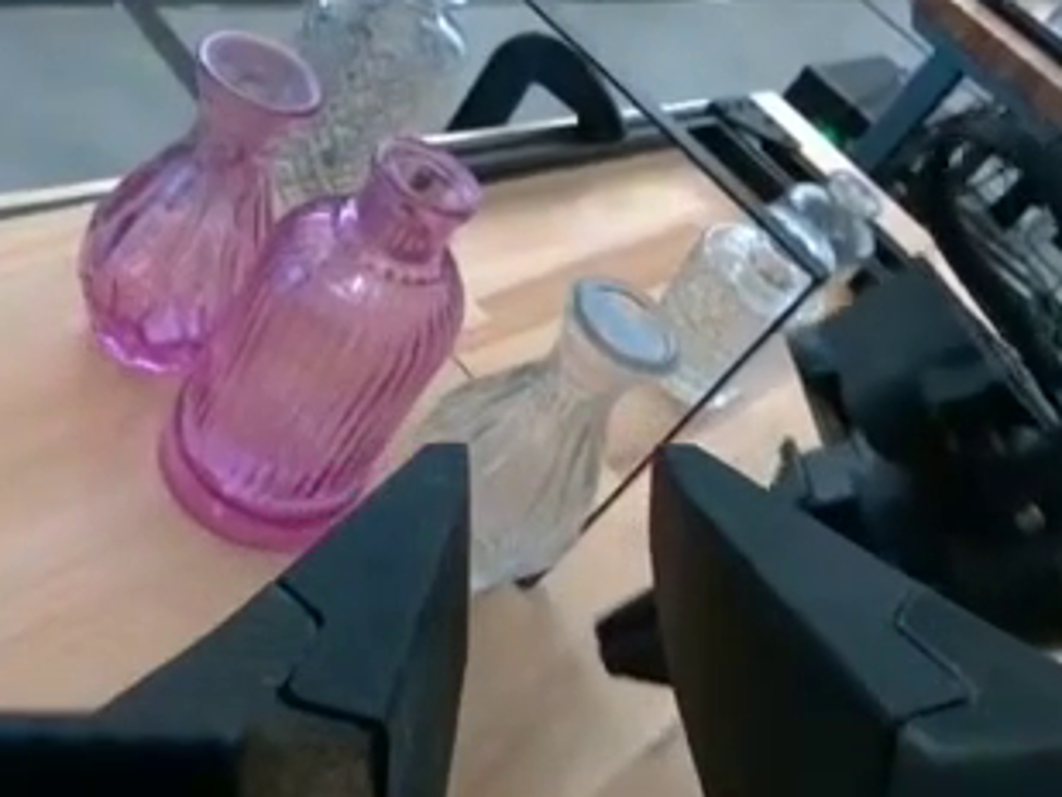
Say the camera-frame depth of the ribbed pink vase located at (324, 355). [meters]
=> 0.303m
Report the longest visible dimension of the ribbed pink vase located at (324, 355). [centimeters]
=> 13.0cm
